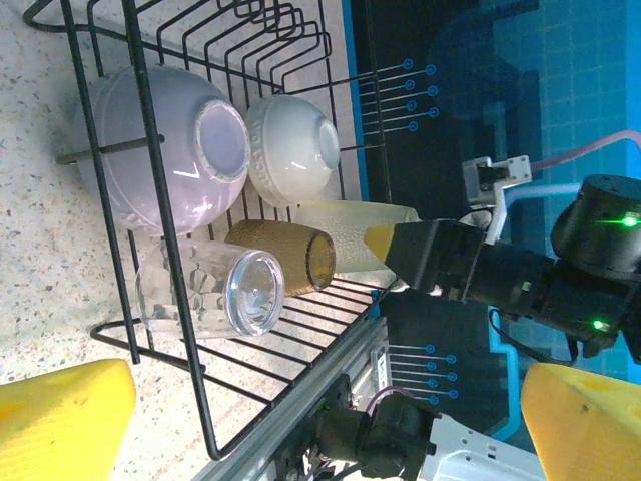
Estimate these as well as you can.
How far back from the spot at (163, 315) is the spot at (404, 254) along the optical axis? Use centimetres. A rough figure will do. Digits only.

8

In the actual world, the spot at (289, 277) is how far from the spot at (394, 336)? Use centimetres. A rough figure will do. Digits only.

54

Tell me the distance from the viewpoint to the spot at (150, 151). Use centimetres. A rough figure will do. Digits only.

17

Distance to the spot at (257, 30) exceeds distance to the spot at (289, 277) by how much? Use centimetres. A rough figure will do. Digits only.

12

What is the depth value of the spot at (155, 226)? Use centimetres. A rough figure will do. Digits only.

24

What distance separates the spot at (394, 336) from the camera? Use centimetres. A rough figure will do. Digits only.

80

